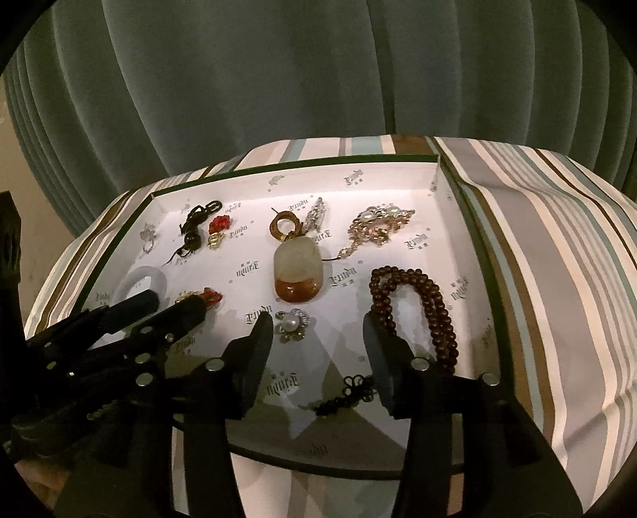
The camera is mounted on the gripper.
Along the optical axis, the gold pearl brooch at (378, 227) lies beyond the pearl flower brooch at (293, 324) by 4 cm.
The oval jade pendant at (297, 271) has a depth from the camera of 15 cm.
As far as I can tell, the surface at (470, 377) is 10 cm from the camera.
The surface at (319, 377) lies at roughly 12 cm from the camera.
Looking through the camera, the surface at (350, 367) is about 12 cm away.
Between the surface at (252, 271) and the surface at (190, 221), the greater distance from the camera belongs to the surface at (190, 221).
